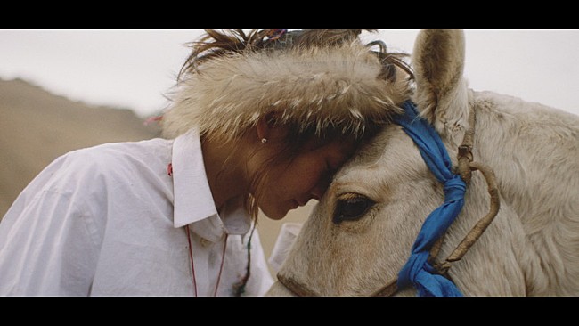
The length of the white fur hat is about 27.7 cm.
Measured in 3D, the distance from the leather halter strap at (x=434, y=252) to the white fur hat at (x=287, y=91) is 24.8 cm.
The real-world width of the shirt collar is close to 8.6 cm.
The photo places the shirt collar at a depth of 100.4 cm.
